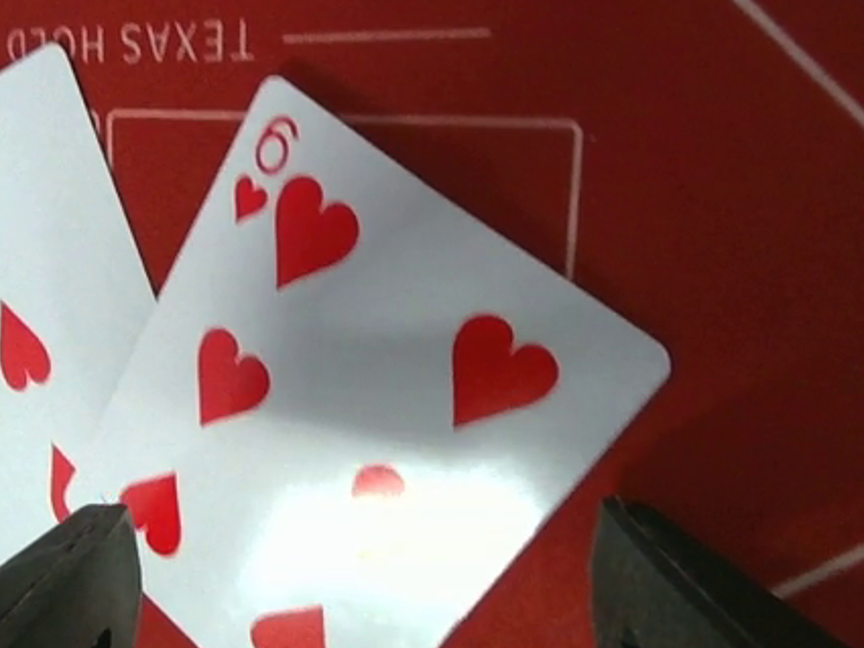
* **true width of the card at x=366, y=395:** 2.4 in
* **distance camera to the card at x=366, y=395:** 4.2 in
